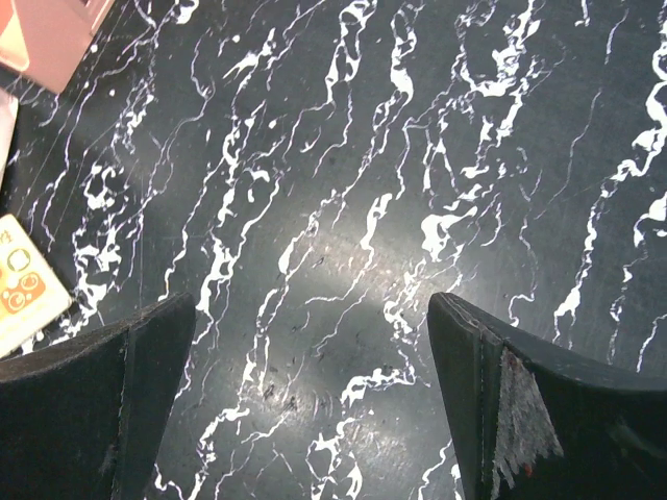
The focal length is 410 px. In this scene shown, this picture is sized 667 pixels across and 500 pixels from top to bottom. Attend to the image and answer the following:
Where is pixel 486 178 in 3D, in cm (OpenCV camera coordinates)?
(13.1, -6.5, 35.4)

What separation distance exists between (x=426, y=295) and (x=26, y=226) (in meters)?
0.366

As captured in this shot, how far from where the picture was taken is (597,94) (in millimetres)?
355

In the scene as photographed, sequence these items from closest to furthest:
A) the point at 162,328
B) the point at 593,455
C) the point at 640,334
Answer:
the point at 593,455, the point at 162,328, the point at 640,334

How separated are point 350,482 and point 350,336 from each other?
12.0 centimetres

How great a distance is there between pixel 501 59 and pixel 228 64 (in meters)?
0.247

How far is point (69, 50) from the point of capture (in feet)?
1.206

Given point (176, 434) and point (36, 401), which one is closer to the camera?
point (36, 401)

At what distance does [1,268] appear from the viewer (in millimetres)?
358

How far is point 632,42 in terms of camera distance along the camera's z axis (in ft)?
1.174

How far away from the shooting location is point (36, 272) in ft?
1.169

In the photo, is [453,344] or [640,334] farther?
[640,334]

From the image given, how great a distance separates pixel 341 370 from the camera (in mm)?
346

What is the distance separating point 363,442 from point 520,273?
19.4 cm

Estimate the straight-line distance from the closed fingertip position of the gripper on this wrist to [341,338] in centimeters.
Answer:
20.7

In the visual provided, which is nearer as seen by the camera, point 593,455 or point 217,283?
point 593,455

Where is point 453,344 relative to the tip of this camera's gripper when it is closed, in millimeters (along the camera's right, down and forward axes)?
(44, 10, -27)

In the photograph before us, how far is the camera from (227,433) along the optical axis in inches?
13.60

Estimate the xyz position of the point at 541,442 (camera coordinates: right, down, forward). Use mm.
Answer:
(38, 35, 75)

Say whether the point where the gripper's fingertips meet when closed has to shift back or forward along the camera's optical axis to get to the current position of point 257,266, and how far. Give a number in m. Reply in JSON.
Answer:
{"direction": "forward", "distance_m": 0.208}

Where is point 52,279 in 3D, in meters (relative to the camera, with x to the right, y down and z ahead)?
(-0.247, 0.023, 0.355)

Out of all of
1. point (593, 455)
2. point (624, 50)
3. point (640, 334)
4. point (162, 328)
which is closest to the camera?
point (593, 455)

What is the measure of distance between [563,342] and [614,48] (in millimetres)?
262

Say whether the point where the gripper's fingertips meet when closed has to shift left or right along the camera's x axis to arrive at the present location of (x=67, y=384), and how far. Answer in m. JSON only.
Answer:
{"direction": "left", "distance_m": 0.041}

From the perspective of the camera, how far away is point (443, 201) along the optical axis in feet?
1.162

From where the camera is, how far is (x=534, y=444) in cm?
7.7

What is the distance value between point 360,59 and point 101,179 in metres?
0.259
